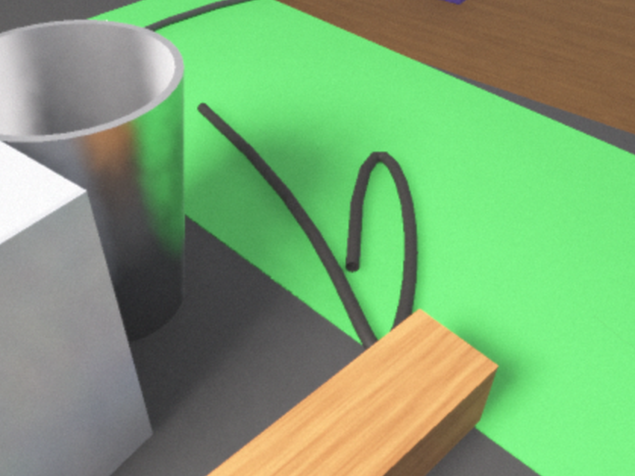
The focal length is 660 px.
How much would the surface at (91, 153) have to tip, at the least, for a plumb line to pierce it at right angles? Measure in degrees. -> 84
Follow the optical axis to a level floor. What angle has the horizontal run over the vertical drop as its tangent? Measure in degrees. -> 47
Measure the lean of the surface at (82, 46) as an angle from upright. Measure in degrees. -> 7
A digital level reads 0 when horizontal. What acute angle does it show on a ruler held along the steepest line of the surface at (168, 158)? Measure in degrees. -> 83
